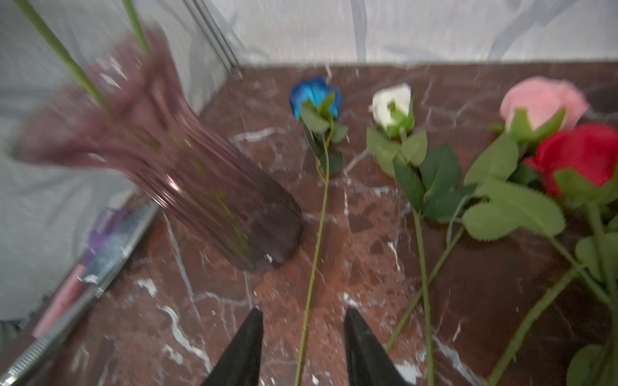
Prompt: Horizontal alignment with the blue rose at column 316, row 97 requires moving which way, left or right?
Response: right

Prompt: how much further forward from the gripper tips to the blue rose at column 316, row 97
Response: roughly 27.5 cm

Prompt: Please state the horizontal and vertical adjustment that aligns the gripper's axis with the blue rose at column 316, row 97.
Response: right: 2.6 cm; up: 6.4 cm

